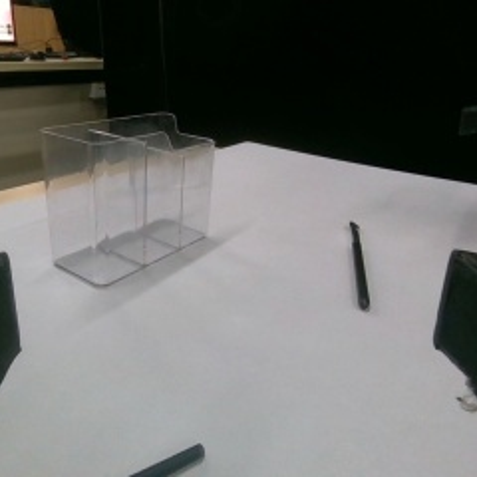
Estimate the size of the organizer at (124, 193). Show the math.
Real size ≈ 12.3 cm
Opposite edges: (127, 117), (137, 268)
Size in the image = √((137 − 127)² + (268 − 117)²) = 151 px
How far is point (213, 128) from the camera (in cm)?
163.2
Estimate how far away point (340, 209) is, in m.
0.467
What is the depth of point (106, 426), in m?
0.191
